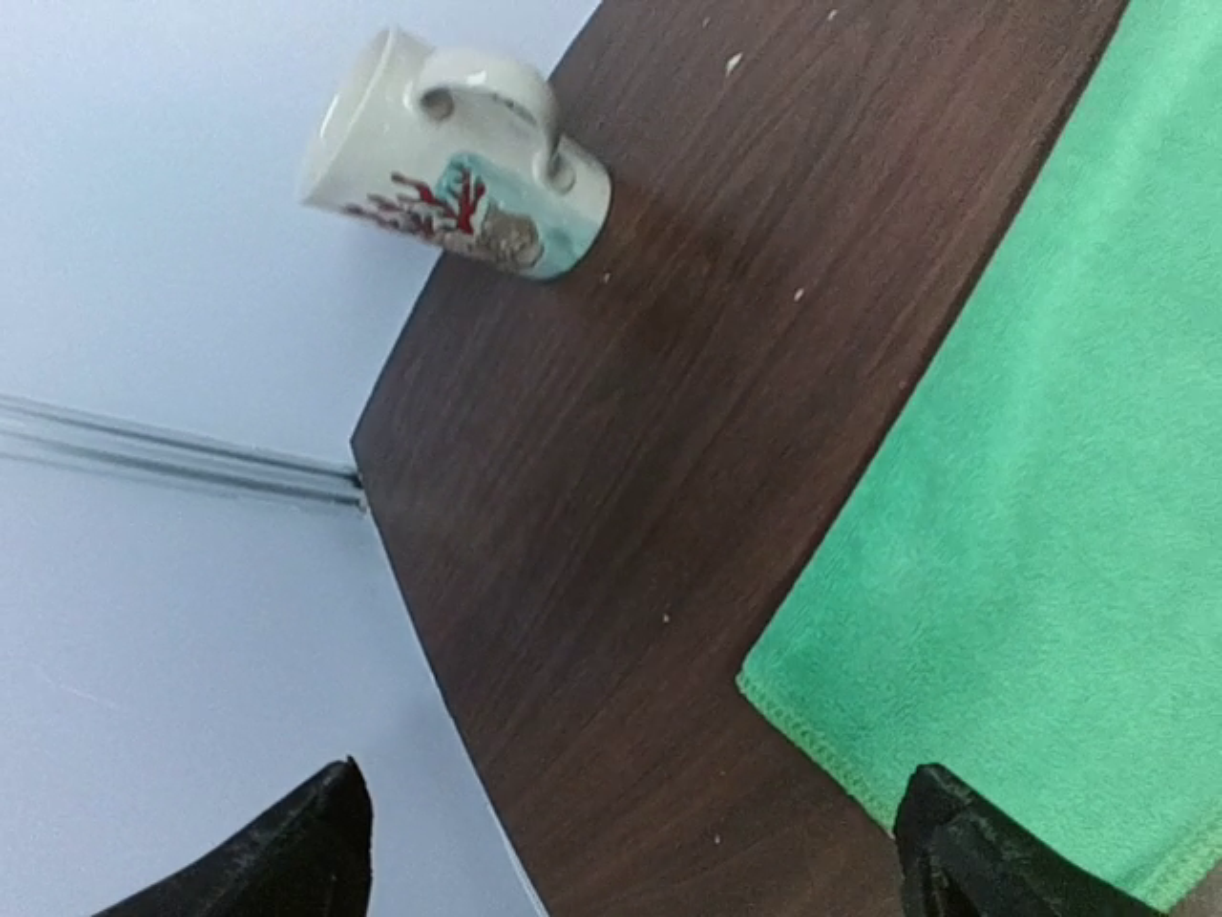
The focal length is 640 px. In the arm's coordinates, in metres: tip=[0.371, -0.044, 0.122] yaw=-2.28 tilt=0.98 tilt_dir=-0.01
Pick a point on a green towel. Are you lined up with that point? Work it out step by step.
Green towel: pixel (1003, 616)
Going straight down, the gripper lands at: (893, 728)
Gap right in the picture ~ 0.034 m
Gap up in the picture ~ 0.031 m
Picture right, in the arm's axes = (cos(yaw), sin(yaw)) = (cos(-2.28), sin(-2.28)) = (-0.651, -0.759)
Picture up, in the arm's axes = (-sin(yaw), cos(yaw)) = (0.759, -0.651)
Move = gap right * picture right + gap up * picture up = 0.034 * (-0.651, -0.759) + 0.031 * (0.759, -0.651) = (0.001, -0.046) m
Goal = tip + move = (0.371, -0.044) + (0.001, -0.046) = (0.372, -0.090) m
Length of the move = sqrt(0.001**2 + (-0.046)**2) = 0.046 m
Lined up (within 0.02 m)? 0.046 >= 0.02, so no
